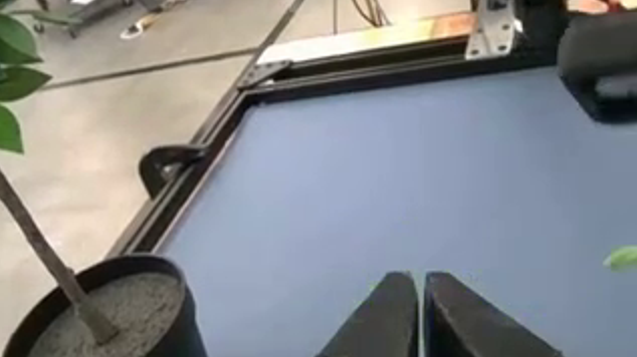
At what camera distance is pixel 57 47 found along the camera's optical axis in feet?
18.332

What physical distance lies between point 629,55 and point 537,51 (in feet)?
1.601

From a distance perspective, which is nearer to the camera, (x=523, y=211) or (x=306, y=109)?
(x=523, y=211)

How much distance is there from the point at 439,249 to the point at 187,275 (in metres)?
0.237

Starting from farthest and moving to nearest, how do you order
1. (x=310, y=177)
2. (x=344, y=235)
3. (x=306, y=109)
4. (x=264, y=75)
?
(x=264, y=75)
(x=306, y=109)
(x=310, y=177)
(x=344, y=235)

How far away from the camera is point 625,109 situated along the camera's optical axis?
0.267m

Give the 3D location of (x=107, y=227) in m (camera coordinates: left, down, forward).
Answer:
(0.910, 0.215, 2.888)

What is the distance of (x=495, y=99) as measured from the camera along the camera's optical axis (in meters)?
0.693

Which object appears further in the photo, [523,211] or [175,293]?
[523,211]

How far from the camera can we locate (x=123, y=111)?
12.933 feet

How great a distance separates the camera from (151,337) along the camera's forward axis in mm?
416

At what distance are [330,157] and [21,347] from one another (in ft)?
1.202

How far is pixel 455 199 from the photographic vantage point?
577mm

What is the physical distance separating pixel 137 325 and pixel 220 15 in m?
4.747

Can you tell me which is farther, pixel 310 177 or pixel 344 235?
pixel 310 177

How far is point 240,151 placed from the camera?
780 millimetres

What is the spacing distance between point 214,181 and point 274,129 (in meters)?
0.109

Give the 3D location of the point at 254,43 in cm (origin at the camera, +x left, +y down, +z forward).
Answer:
(40.5, -87.3, 424.9)

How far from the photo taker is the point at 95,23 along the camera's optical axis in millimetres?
5805

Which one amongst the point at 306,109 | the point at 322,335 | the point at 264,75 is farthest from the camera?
the point at 264,75

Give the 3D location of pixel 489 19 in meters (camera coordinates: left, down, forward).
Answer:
(-0.212, -0.197, 0.794)

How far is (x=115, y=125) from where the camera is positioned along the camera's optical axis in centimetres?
379.9

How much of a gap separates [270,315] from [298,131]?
0.980 feet
